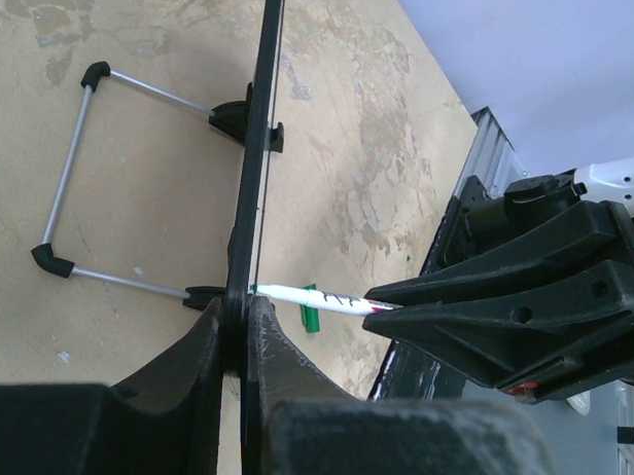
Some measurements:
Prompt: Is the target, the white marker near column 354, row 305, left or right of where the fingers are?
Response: Right.

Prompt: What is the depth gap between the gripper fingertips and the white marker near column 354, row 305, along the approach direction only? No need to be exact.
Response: 2 inches.

